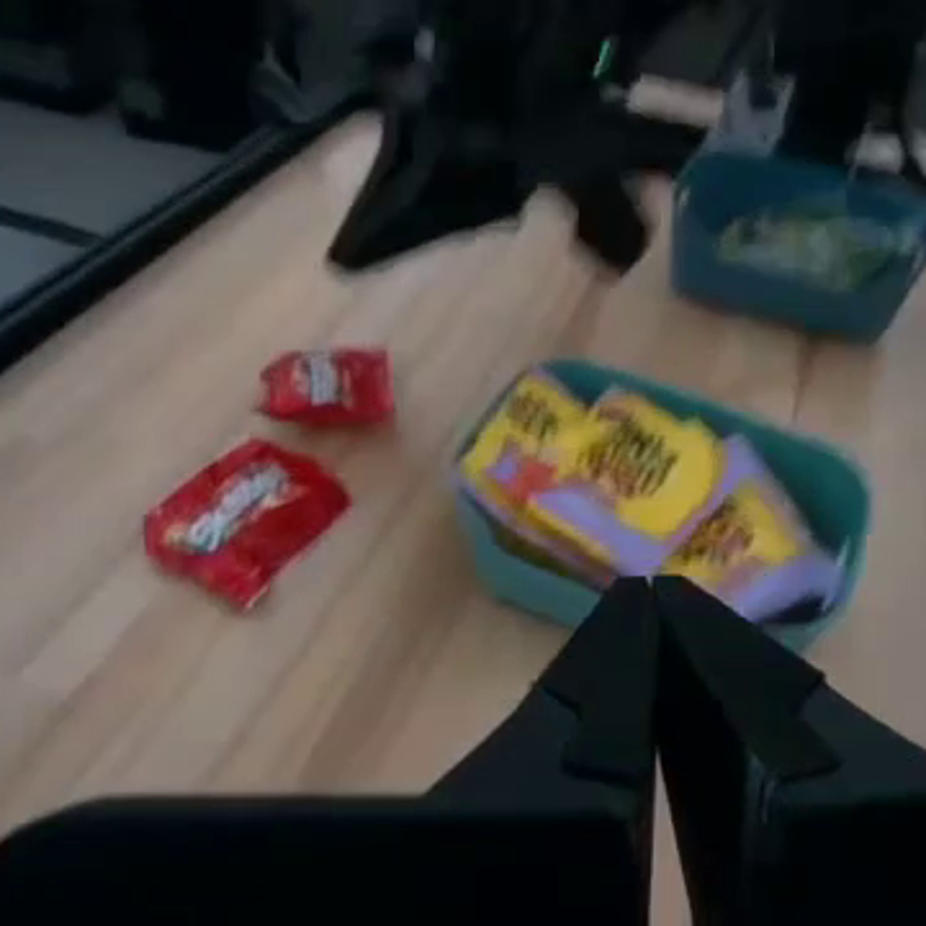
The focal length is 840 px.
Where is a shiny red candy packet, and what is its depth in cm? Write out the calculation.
Location: (327, 384)
Endpoints: (266, 388), (392, 388)
Span in pixels = 392 - 266 = 126 px
Actual span ≈ 6.1 cm
Depth = focal length · actual span / span in pixels = 840 · 6.1 / 126 = 40.7 cm
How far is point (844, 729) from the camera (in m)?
0.066
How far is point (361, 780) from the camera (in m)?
0.287
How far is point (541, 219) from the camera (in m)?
0.572
